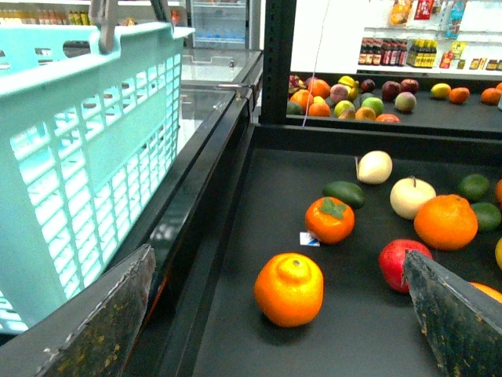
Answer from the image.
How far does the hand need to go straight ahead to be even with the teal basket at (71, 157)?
11.7 cm from the fingertips.

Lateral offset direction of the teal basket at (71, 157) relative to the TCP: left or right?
The answer is left.

